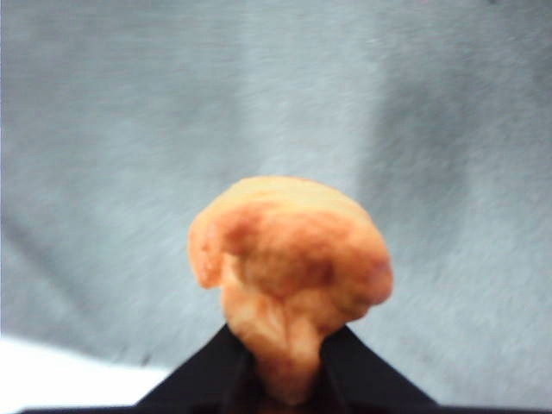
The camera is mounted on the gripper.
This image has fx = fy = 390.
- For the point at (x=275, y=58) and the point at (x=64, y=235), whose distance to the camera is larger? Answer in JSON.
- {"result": "point at (x=64, y=235)"}
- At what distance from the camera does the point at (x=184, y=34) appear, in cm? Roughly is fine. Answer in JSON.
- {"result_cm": 24}
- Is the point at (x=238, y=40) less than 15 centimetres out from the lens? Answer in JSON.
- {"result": false}
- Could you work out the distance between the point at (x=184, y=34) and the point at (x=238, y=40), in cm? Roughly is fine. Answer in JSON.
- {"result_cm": 4}
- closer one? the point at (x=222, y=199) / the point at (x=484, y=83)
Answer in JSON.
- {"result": "point at (x=222, y=199)"}
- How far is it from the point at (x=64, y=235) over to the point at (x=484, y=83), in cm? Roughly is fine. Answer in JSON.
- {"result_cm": 29}
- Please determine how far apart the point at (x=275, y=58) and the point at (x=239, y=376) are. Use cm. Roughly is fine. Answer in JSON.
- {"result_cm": 20}
